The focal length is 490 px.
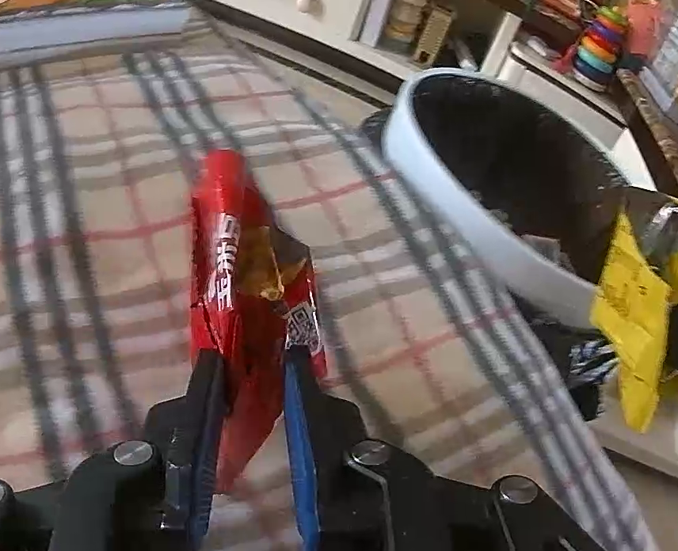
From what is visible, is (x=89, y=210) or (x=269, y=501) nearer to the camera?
(x=269, y=501)

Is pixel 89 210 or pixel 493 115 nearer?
pixel 89 210

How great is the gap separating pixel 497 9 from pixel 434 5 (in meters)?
0.208

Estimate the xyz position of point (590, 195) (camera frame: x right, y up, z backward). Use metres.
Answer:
(0.197, 0.056, -0.340)

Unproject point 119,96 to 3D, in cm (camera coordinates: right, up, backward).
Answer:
(-10.6, 8.8, -21.1)

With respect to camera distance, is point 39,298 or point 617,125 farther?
point 617,125

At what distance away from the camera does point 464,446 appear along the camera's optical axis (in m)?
0.162

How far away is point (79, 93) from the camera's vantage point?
0.203 m

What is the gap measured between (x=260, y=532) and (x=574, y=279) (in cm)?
16.4

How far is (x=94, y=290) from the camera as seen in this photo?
15.3 cm

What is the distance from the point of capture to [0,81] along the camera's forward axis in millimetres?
194

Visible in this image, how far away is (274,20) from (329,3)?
0.185 metres

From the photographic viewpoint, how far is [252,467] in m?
0.136

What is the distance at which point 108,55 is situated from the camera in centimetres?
23.4

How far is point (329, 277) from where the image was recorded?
189 millimetres

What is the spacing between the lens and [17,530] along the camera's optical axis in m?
0.056

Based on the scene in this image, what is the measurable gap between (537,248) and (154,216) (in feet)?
0.795

